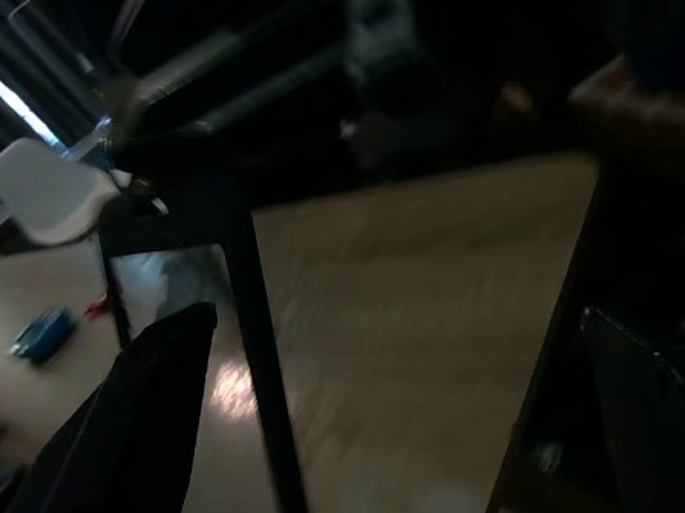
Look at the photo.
[INFO] farther object (the point at (131, 411) | the point at (360, 247)): The point at (360, 247)
[INFO] depth to the point at (458, 279): 13 inches
[INFO] the point at (414, 360) camera range: 12 inches
[INFO] the point at (83, 328) farther than the point at (616, 415) by: 19 inches
[INFO] distance camera to the point at (489, 440): 10 inches
